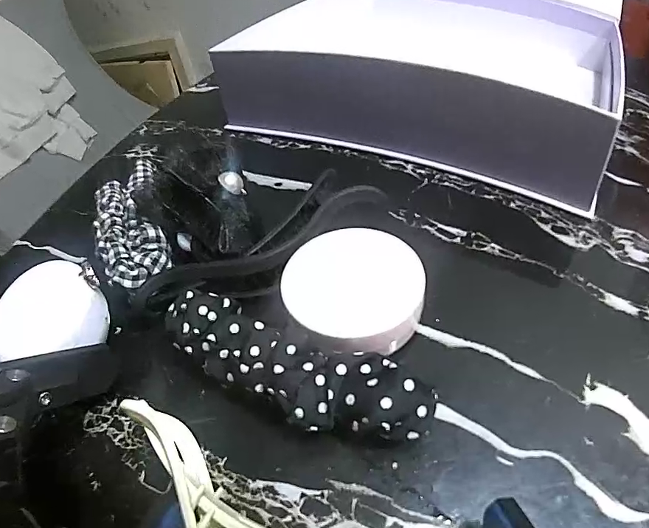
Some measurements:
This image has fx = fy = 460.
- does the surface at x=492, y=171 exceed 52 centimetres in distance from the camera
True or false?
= False
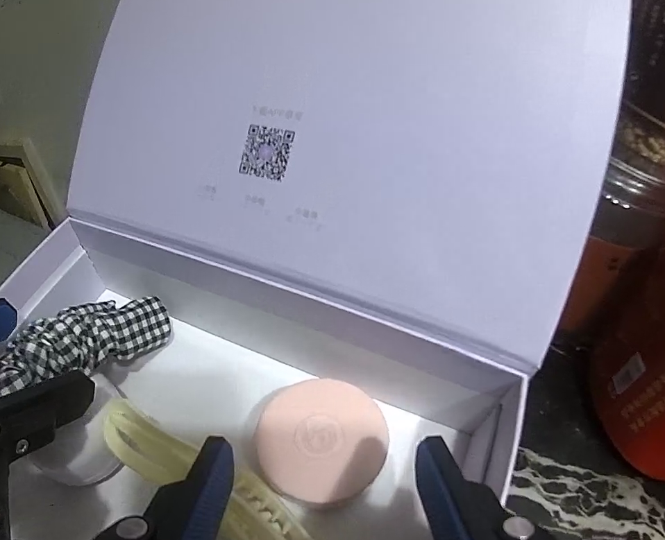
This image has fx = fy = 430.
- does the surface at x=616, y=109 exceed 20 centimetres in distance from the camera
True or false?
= False
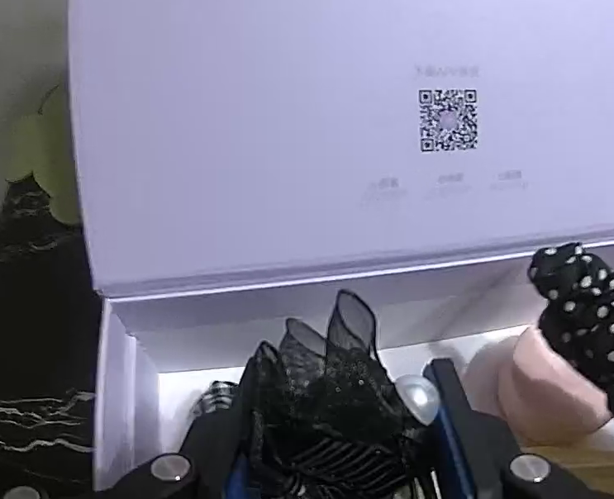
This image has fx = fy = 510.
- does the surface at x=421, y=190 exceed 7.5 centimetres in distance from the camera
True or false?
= True
